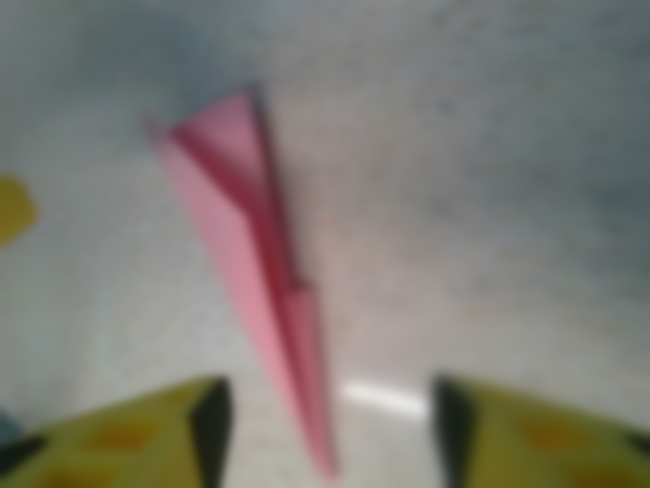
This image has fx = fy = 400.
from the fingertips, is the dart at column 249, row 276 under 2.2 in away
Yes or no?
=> No
